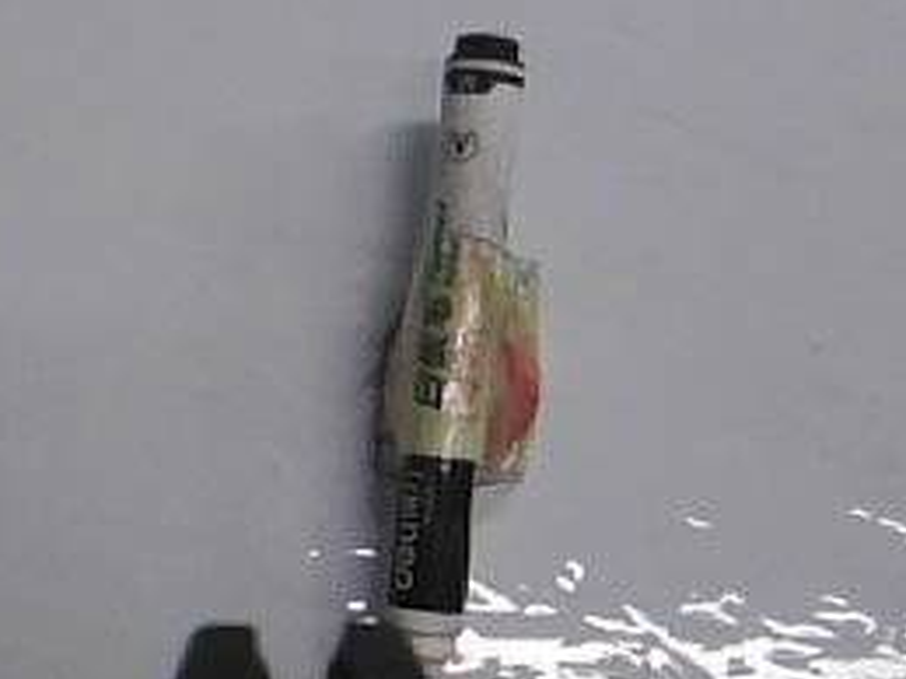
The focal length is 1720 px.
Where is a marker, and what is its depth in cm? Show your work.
Position in the image: (484, 82)
Edge pixels: (416, 630), (480, 31)
Span in pixels = √((480 - 416)² + (630 - 31)²) = 602 px
True span ≈ 11.0 cm
Distance from the camera = focal length × true span / span in pixels = 1720 × 11.0 / 602 = 31.4 cm
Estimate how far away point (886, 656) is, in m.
0.336
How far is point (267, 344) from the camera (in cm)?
33.9
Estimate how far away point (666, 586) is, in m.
0.336
